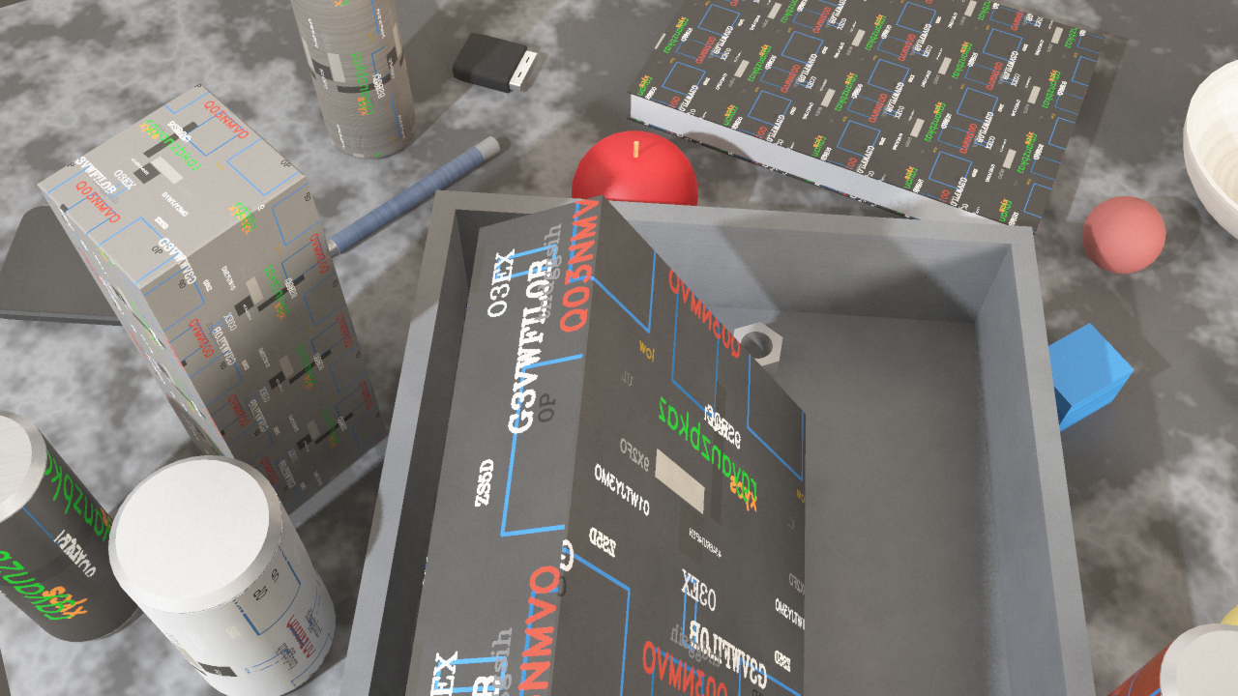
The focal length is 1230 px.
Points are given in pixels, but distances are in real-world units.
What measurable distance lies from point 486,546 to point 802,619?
197 millimetres

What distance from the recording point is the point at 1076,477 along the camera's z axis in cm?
62.5

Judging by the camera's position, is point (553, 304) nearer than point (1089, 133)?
Yes

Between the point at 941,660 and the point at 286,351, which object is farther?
the point at 941,660

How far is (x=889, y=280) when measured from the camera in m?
0.643

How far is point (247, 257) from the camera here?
463 mm

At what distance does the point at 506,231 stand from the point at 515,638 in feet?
0.519

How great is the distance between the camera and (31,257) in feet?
2.234

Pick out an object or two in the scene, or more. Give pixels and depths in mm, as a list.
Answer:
- box (225, 290): 466 mm
- can (223, 575): 464 mm

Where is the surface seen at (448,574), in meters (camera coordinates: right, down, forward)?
(-0.055, 0.073, 0.399)

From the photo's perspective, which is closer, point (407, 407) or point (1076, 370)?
point (407, 407)

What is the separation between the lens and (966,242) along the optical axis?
0.611 meters

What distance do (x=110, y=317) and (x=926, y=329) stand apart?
440mm

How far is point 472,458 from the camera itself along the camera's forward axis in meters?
0.417

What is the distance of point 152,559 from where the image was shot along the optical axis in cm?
46.7

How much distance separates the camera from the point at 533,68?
0.767 meters

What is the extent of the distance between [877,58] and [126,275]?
47.9 cm

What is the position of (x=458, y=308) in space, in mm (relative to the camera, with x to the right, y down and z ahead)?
(-84, -21, 649)
